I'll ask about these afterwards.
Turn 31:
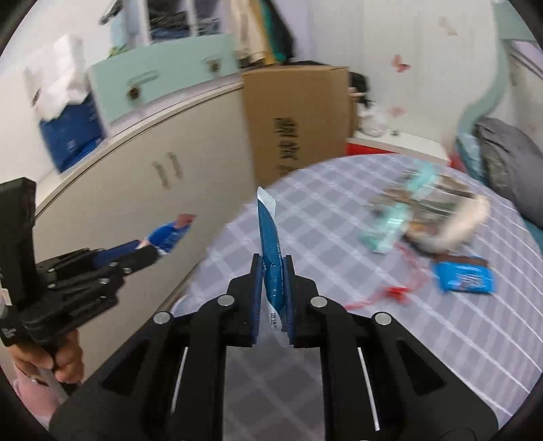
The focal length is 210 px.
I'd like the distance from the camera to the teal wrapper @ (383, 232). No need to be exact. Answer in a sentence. From the viewpoint of this photo, the teal wrapper @ (383, 232) is 208 millimeters away.
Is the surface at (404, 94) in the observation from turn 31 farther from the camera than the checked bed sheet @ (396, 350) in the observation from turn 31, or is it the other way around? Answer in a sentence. Between the surface at (404, 94) in the observation from turn 31 and the checked bed sheet @ (396, 350) in the observation from turn 31, the one lying at greater depth is the surface at (404, 94) in the observation from turn 31.
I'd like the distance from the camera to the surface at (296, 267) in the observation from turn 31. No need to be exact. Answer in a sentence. The surface at (296, 267) in the observation from turn 31 appears at a camera distance of 204 millimeters.
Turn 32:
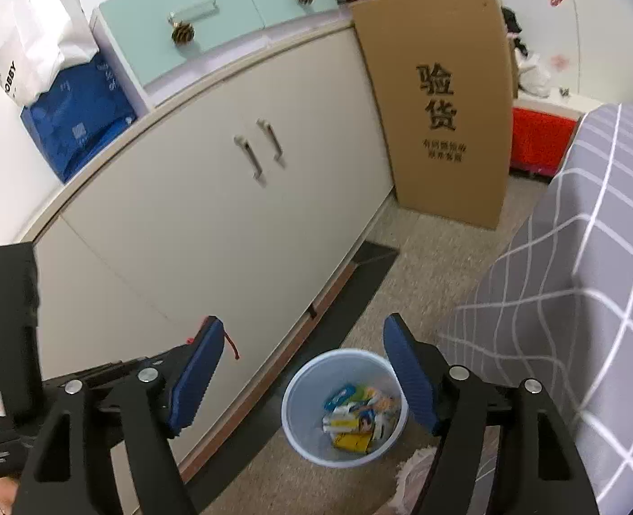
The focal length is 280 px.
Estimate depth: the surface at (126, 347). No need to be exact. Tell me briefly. The surface at (126, 347) sits 434 millimeters from the camera.
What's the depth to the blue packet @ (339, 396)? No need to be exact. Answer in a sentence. Looking through the camera, the blue packet @ (339, 396) is about 669 millimeters away.
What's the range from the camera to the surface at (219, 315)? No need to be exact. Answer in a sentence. The surface at (219, 315) lies at roughly 606 millimeters from the camera.
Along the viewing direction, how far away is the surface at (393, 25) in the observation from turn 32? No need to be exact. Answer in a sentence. The depth at the surface at (393, 25) in the observation from turn 32 is 553 millimeters.
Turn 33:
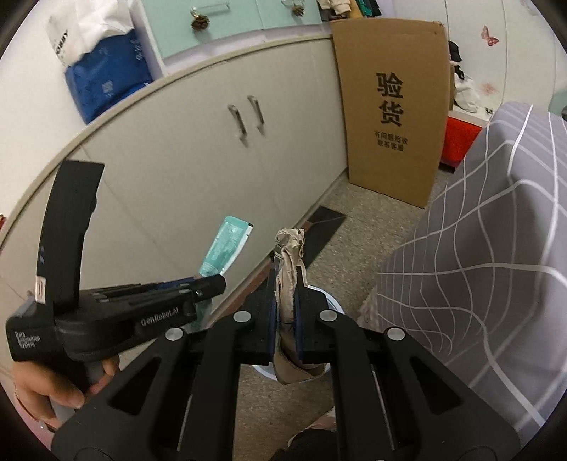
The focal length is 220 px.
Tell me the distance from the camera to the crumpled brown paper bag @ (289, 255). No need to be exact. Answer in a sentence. The crumpled brown paper bag @ (289, 255) appears at a camera distance of 113 millimeters.
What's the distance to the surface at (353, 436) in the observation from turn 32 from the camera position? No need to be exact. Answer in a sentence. In camera coordinates, the surface at (353, 436) in the observation from turn 32 has a depth of 599 millimeters.
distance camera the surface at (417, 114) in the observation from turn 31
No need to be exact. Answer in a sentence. The range from the camera to the surface at (417, 114) in the observation from turn 31 is 1070 millimeters.
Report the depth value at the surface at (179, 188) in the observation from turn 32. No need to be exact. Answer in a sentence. The picture puts the surface at (179, 188) in the observation from turn 32 at a depth of 446 millimeters.
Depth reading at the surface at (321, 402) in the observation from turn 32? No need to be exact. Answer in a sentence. In camera coordinates, the surface at (321, 402) in the observation from turn 32 has a depth of 643 millimeters.
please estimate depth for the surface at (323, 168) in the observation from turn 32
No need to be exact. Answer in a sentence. The estimated depth of the surface at (323, 168) in the observation from turn 32 from the camera is 739 millimeters.
